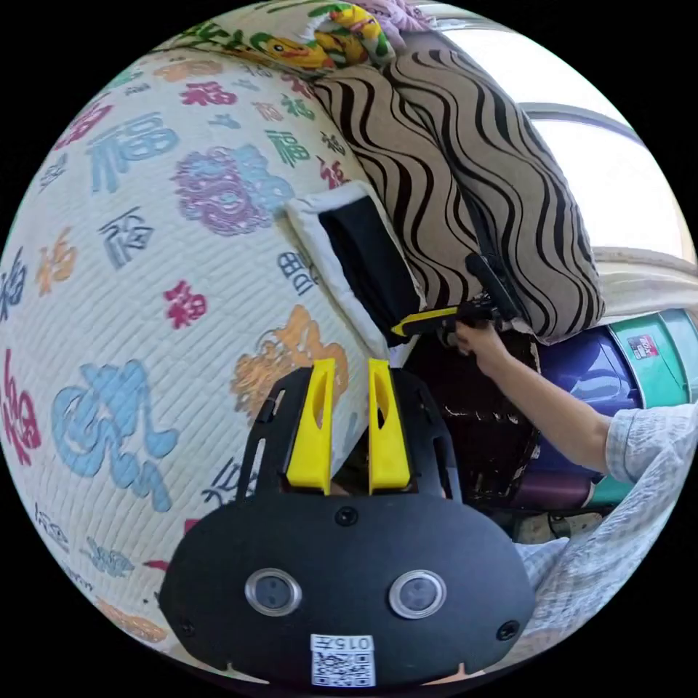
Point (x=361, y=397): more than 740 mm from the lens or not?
No
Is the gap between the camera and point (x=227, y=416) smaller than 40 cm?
Yes
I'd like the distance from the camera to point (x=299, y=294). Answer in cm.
25.7
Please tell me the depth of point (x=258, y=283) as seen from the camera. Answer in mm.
214
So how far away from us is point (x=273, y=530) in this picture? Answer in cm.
4.1
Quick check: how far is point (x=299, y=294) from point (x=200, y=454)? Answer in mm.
219
